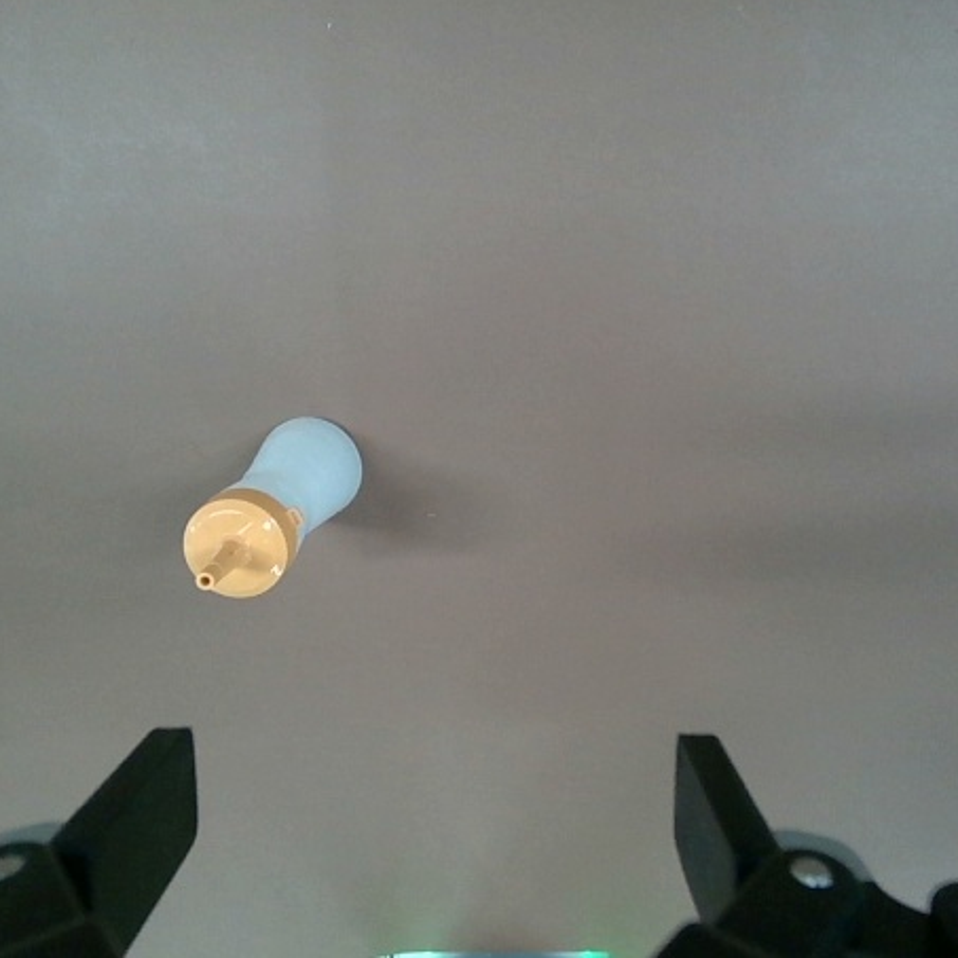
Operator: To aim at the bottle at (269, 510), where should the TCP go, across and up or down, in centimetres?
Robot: 9.8 centimeters left; 0.4 centimeters up
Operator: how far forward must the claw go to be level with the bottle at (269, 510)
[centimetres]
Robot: 24.3 centimeters
